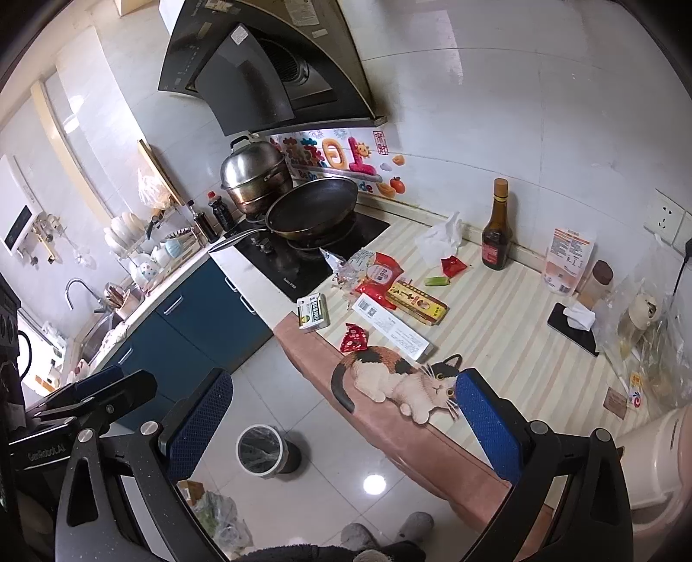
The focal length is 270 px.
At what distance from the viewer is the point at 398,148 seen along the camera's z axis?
0.647 metres

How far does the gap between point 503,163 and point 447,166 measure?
154 mm

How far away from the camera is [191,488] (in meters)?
1.046

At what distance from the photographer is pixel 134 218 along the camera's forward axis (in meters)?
0.965

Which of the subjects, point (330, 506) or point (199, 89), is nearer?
point (199, 89)

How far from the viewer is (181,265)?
3.805 feet

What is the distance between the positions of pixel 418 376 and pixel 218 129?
126.4 cm

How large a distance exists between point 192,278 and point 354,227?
33.58 inches

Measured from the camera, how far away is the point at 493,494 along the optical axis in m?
0.297

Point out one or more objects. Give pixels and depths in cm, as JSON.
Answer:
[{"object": "crumpled white tissue", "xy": [441, 240], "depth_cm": 67.7}, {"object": "phone", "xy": [571, 333], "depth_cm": 39.5}, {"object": "red packet", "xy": [380, 276], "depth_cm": 67.3}, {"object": "green-and-white box", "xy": [313, 312], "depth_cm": 67.0}, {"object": "yellow box", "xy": [416, 301], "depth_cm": 58.4}, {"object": "long white box", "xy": [391, 327], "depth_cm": 54.3}]

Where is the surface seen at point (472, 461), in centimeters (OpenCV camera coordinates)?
(21.8, 27.9, 35.1)

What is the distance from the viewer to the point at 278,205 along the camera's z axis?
2.874ft

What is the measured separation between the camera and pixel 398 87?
0.490 m

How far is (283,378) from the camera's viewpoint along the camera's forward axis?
58.31 inches

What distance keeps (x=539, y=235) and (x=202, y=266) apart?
1.319 m

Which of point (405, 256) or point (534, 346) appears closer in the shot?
point (534, 346)

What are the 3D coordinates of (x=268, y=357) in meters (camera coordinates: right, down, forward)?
(-0.466, 0.388, 1.614)

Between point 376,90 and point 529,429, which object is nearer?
point 529,429
